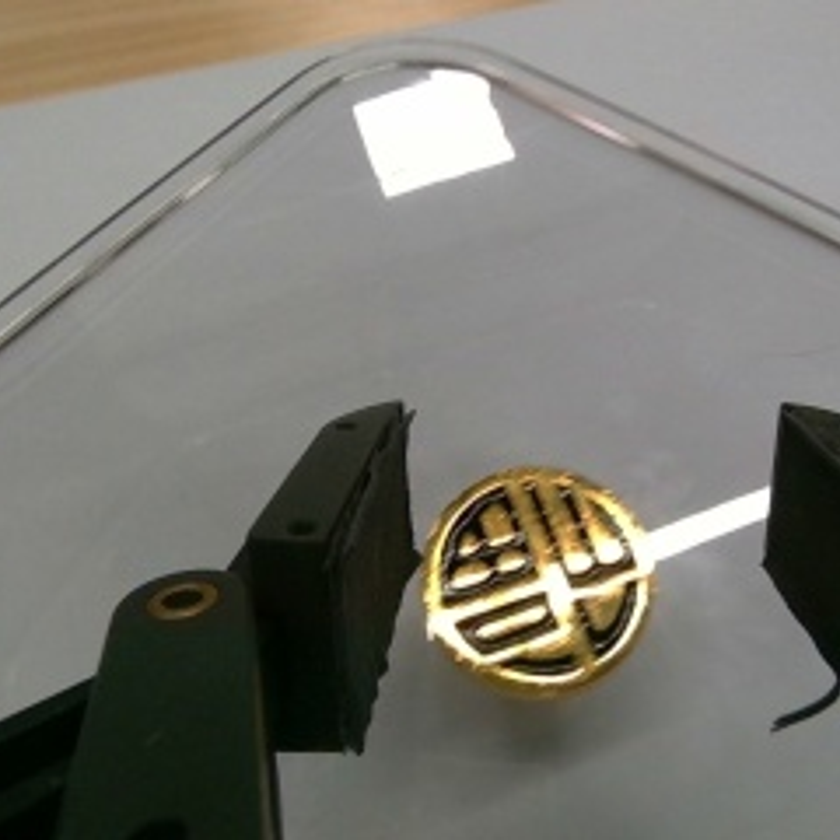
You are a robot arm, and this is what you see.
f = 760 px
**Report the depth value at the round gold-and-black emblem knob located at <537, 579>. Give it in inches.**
4.2 in

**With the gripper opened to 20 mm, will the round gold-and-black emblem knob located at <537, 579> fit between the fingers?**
no

